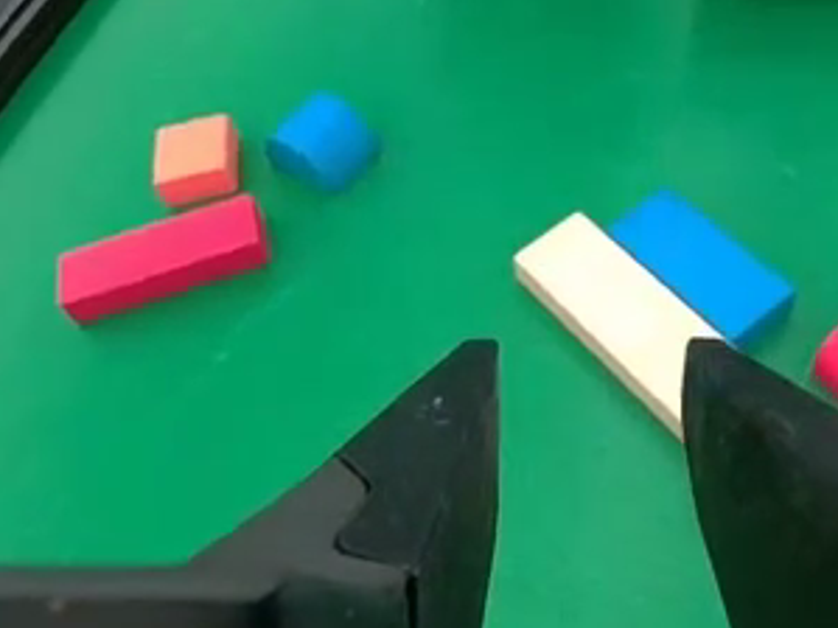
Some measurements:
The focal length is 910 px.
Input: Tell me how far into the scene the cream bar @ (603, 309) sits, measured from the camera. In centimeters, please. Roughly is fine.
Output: 29
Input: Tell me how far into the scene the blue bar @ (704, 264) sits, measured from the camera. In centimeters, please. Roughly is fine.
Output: 30
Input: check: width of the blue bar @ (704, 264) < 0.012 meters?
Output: no
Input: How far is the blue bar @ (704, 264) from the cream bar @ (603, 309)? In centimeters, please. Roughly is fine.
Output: 4
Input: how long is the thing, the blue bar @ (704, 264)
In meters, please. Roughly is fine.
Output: 0.06
